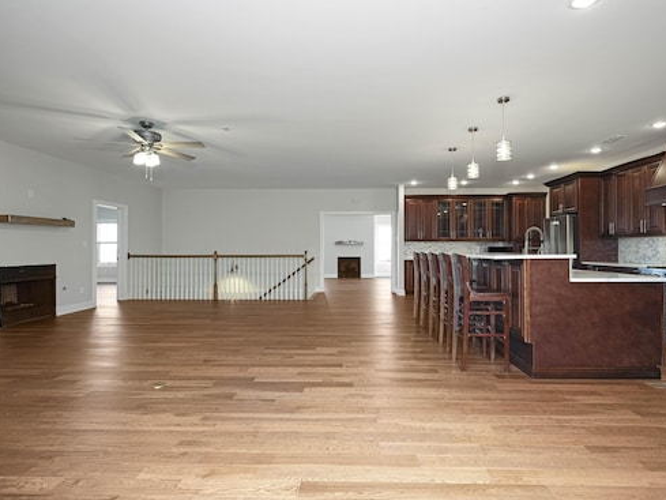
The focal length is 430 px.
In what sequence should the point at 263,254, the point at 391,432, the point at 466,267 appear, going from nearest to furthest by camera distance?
the point at 391,432 → the point at 466,267 → the point at 263,254

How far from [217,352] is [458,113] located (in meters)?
3.48

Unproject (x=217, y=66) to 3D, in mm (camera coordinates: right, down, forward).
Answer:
(-892, -1424, 3342)

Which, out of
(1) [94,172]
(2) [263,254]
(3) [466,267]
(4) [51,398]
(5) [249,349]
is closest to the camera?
(4) [51,398]

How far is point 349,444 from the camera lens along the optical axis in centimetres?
232

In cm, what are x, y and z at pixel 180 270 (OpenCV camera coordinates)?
(-342, 46, 979)

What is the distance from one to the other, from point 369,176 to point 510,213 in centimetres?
342

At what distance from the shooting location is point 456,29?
2717mm

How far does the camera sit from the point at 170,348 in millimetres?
4581

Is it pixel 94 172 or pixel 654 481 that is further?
pixel 94 172

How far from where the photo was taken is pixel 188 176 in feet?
28.3

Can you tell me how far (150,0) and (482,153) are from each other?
16.3ft

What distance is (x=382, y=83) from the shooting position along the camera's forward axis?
364 centimetres

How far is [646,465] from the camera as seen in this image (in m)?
2.05

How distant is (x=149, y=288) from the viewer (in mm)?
9117

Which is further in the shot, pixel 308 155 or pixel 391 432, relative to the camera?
pixel 308 155

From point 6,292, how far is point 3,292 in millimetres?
106

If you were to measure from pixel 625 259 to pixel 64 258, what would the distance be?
902cm

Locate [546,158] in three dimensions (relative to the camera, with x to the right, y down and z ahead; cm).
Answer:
(336, -143, 663)

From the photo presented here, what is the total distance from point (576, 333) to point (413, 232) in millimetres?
6384

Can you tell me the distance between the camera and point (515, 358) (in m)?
3.84

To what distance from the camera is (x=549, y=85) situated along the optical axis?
3610 mm

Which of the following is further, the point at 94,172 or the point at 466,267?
the point at 94,172
